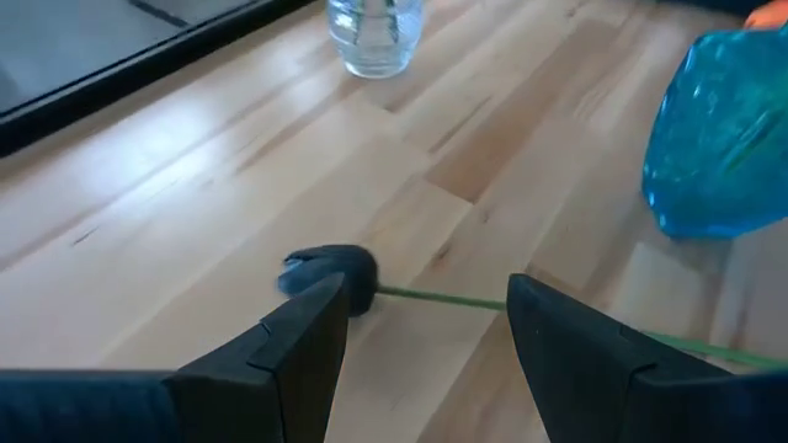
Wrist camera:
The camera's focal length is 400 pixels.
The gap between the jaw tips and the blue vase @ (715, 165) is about 16.2 centimetres.
